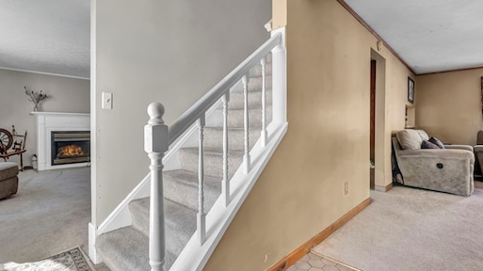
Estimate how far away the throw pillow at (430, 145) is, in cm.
413.5
